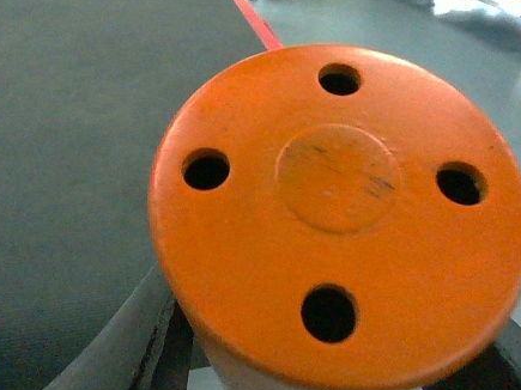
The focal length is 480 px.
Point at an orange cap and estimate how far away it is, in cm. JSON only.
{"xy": [343, 213], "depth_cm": 6.7}
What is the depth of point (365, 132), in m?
0.07
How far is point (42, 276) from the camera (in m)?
0.38
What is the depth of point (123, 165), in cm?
50.8
